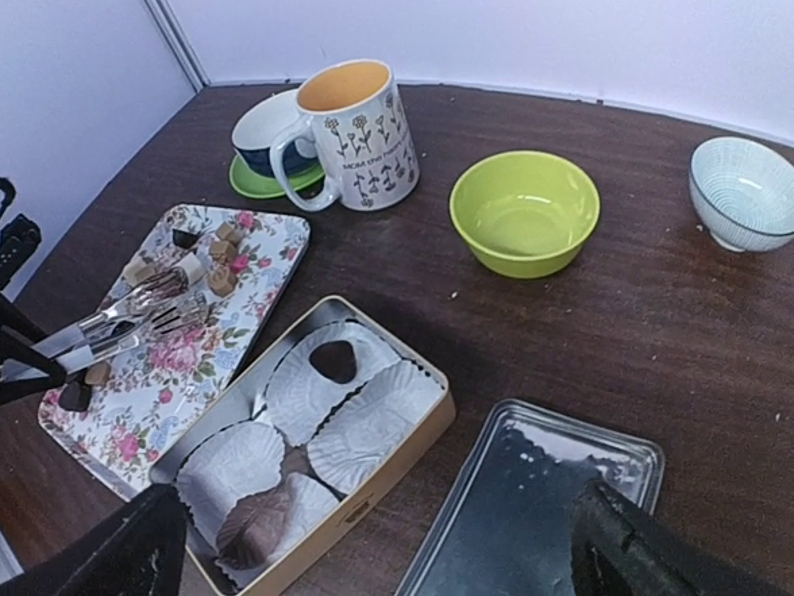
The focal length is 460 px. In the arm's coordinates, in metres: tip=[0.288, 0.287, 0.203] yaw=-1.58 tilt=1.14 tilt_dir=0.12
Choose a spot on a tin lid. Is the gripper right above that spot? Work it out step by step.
Tin lid: pixel (498, 539)
Where the gripper would land: (463, 560)
Error right in the image ≈ 0.022 m
Error up in the image ≈ 0.010 m
Image right, in the arm's axes = (cos(yaw), sin(yaw)) = (cos(-1.58), sin(-1.58)) = (-0.009, -1.000)
Image up, in the arm's axes = (-sin(yaw), cos(yaw)) = (1.000, -0.009)
Move = error right · image right + error up · image up = 0.022 · (-0.009, -1.000) + 0.010 · (1.000, -0.009) = (0.010, -0.022) m
Goal = tip + move = (0.288, 0.287) + (0.010, -0.022) = (0.298, 0.265) m
Length of the move = √(0.010² + (-0.022)²) = 0.024 m
Lined up (within 0.02 m)? 0.024 ≥ 0.02, so no
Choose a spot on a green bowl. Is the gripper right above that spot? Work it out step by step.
Green bowl: pixel (521, 206)
Where the gripper would land: (463, 560)
Error right in the image ≈ 0.084 m
Error up in the image ≈ 0.260 m
Image right, in the arm's axes = (cos(yaw), sin(yaw)) = (cos(-1.58), sin(-1.58)) = (-0.009, -1.000)
Image up, in the arm's axes = (-sin(yaw), cos(yaw)) = (1.000, -0.009)
Move = error right · image right + error up · image up = 0.084 · (-0.009, -1.000) + 0.260 · (1.000, -0.009) = (0.259, -0.086) m
Goal = tip + move = (0.288, 0.287) + (0.259, -0.086) = (0.547, 0.201) m
Length of the move = √(0.259² + (-0.086)²) = 0.273 m
Lined up (within 0.02 m)? 0.273 ≥ 0.02, so no
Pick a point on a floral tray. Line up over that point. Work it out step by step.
Floral tray: pixel (165, 384)
Where the gripper would land: (463, 560)
Error right in the image ≈ -0.240 m
Error up in the image ≈ 0.146 m
Image right, in the arm's axes = (cos(yaw), sin(yaw)) = (cos(-1.58), sin(-1.58)) = (-0.009, -1.000)
Image up, in the arm's axes = (-sin(yaw), cos(yaw)) = (1.000, -0.009)
Move = error right · image right + error up · image up = -0.240 · (-0.009, -1.000) + 0.146 · (1.000, -0.009) = (0.148, 0.239) m
Goal = tip + move = (0.288, 0.287) + (0.148, 0.239) = (0.436, 0.526) m
Length of the move = √(0.148² + 0.239²) = 0.281 m
Lined up before the move (within 0.02 m)? 0.281 ≥ 0.02, so no
